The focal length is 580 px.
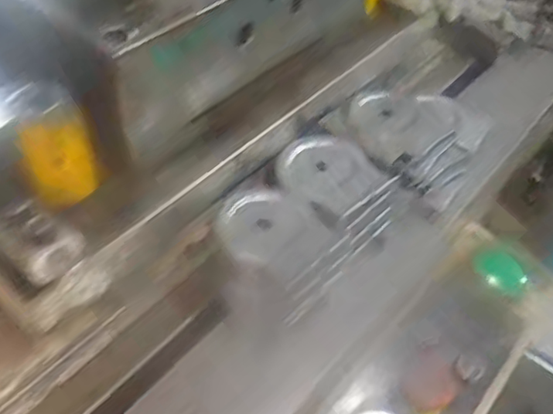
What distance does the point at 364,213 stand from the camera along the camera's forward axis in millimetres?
605

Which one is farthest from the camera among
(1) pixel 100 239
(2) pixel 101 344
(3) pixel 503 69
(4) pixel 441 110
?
(3) pixel 503 69

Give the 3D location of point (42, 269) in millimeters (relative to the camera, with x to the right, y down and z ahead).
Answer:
(-180, 49, 451)

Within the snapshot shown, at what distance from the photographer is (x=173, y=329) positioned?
1.932 feet

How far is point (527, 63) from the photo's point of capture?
3.556ft

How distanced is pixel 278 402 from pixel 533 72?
83.1cm

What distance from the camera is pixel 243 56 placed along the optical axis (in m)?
0.575

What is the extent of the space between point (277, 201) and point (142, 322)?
0.594ft

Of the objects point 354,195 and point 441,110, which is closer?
point 354,195

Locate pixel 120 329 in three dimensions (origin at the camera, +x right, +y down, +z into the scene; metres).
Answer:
(-0.151, 0.118, 0.564)

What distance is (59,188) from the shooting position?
19.63 inches

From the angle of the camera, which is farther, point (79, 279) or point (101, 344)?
point (101, 344)

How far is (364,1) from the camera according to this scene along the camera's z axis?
2.536 feet

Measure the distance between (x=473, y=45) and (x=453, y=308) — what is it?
568mm

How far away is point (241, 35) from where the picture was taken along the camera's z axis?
56.0 centimetres

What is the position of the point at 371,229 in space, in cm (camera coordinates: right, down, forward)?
(10.4, 2.5, 64.1)

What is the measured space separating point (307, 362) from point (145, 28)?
14.31 inches

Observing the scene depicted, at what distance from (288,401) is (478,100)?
2.649ft

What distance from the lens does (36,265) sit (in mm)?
450

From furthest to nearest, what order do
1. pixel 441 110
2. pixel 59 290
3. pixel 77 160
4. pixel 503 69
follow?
pixel 503 69, pixel 441 110, pixel 77 160, pixel 59 290

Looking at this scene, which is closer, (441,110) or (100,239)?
(100,239)

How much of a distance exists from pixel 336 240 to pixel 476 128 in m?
0.390
